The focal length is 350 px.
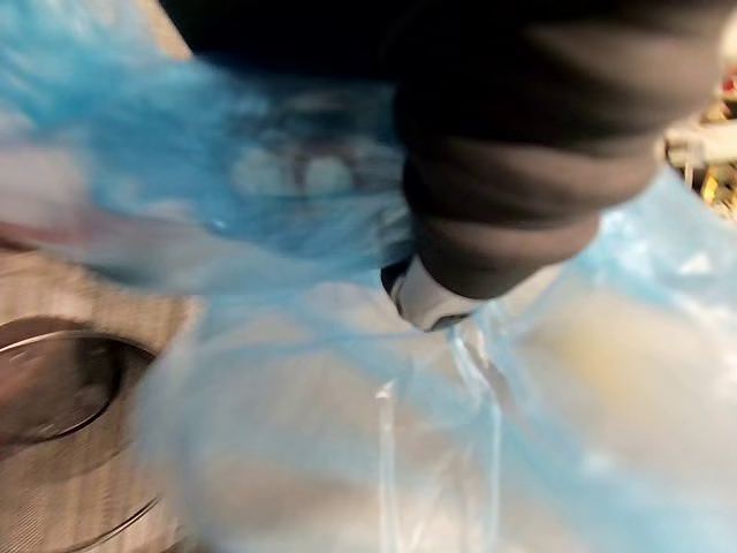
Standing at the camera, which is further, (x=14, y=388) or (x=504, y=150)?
(x=14, y=388)

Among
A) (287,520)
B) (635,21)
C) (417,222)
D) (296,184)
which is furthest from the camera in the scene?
(287,520)

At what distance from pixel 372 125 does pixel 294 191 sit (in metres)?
0.035

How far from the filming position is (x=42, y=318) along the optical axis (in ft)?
1.471

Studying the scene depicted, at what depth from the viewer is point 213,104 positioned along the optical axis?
93 millimetres

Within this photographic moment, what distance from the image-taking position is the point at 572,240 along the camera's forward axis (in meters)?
0.069

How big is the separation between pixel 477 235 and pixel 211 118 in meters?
0.080

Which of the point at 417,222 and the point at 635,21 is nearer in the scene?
the point at 635,21

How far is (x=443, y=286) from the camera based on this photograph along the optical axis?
0.083 meters

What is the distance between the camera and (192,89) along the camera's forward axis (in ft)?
0.298

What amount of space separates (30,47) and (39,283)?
44.3 centimetres

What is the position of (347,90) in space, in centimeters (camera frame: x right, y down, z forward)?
(-0.7, -4.5, 8.0)

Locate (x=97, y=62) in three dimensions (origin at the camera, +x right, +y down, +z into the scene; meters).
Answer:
(-0.081, -0.064, 0.100)

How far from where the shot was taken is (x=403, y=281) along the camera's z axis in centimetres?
9.7

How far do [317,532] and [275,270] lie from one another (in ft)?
0.396

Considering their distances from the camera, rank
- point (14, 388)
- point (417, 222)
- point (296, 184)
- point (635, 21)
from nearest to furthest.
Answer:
point (635, 21), point (417, 222), point (296, 184), point (14, 388)

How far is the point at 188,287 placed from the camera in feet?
0.533

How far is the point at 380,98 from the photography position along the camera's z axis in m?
0.080

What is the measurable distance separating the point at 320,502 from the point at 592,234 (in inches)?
6.30

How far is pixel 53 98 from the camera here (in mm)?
126

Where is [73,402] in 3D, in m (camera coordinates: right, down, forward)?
(-0.421, 0.161, 0.477)

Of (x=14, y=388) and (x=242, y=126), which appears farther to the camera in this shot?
(x=14, y=388)

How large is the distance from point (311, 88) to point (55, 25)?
0.388 ft
